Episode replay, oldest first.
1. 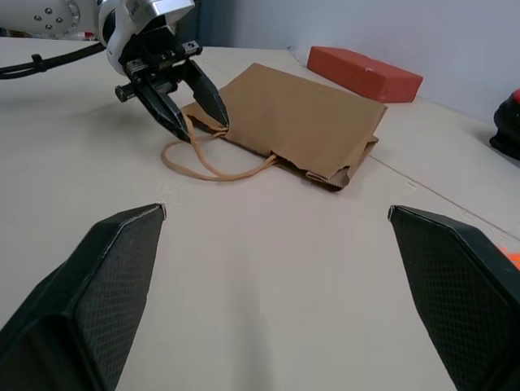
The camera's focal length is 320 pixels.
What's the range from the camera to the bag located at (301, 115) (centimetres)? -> 34.6 cm
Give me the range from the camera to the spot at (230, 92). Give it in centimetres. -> 38.4 cm
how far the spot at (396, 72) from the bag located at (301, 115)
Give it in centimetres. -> 37.4 cm
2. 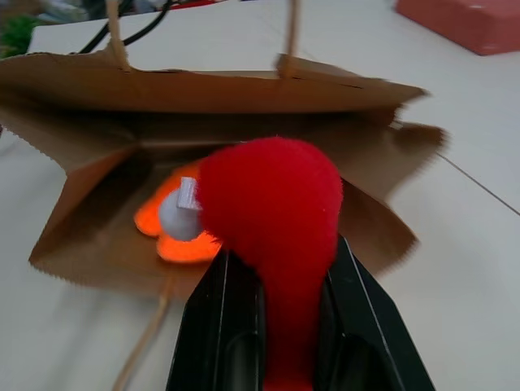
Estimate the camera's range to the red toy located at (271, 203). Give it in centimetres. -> 6.1 cm
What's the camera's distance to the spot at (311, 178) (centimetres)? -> 6.4 cm
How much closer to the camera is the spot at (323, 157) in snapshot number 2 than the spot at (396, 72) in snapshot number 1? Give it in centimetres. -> 53.8 cm
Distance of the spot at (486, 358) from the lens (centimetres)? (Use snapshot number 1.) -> 6.0 cm
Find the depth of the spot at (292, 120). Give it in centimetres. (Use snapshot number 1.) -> 34.2 cm
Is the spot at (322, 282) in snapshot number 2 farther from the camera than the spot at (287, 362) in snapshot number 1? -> No
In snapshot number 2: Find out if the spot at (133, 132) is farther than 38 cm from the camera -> No
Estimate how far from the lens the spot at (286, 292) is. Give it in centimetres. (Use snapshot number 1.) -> 19.5 cm
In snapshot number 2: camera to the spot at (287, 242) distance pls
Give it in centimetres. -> 6.3 cm
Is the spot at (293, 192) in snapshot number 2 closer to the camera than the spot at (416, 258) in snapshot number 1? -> Yes
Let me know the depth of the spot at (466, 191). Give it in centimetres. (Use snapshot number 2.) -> 25.3 cm
